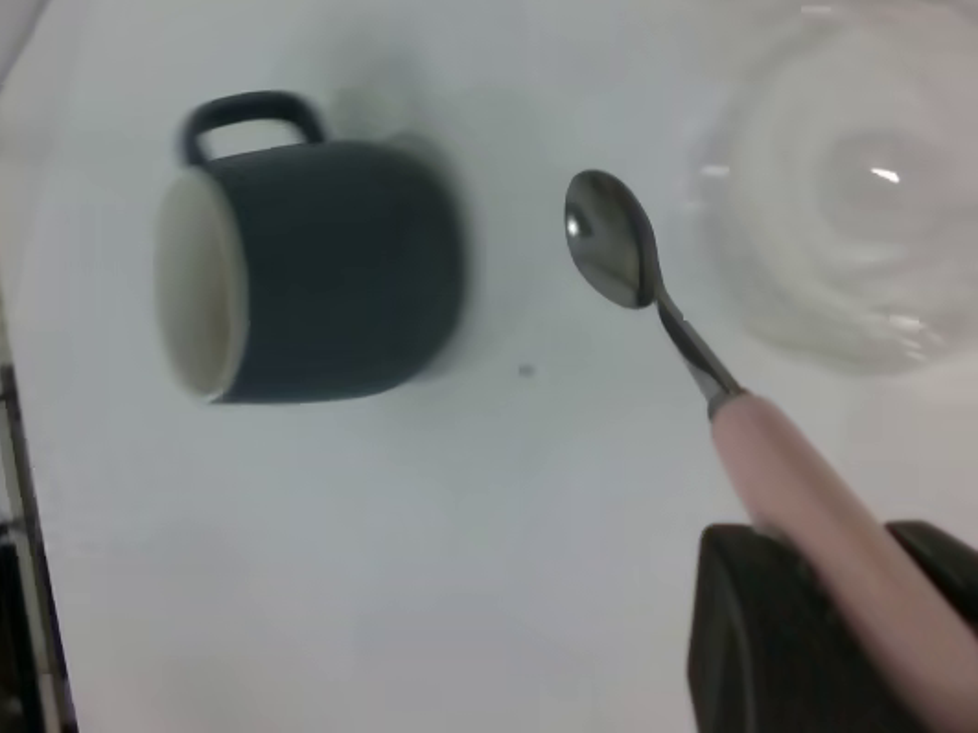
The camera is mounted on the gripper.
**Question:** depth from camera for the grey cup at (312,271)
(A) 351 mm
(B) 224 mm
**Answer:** A

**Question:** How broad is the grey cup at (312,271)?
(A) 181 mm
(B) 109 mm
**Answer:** B

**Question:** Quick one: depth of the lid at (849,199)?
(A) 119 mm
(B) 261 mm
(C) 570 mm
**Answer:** B

